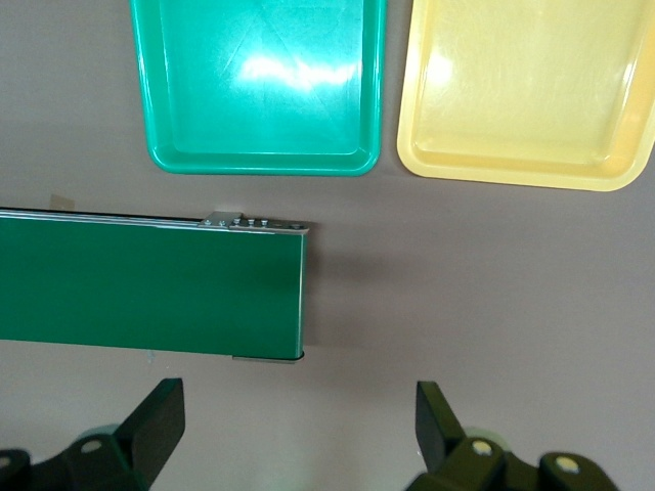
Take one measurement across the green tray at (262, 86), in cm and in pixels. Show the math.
Real size ≈ 25.0 cm
Edge pixels: (141, 87), (381, 87)
Size in pixels = 381 - 141 = 240 px
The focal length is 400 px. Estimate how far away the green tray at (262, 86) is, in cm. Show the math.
Depth = focal length × real size / size in pixels = 400 × 25.0 / 240 = 41.7 cm
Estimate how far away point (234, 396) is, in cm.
56.0
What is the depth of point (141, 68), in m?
0.405
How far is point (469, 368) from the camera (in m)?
0.530
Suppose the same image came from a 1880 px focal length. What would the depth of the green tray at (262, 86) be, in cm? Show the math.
Depth = focal length × real size / size in pixels = 1880 × 25.0 / 240 = 195.8 cm
